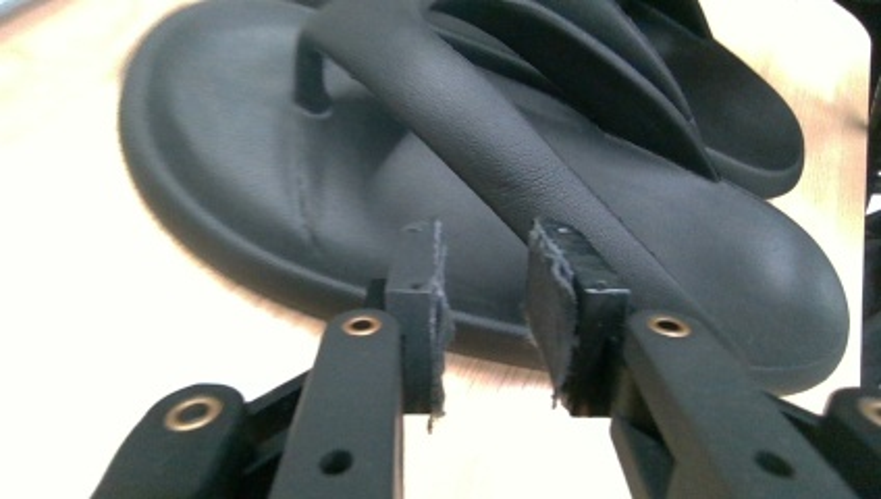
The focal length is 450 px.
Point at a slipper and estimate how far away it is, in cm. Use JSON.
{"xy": [291, 156], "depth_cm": 14.4}
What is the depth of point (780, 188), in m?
0.23
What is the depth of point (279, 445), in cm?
6.5
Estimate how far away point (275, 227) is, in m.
0.13
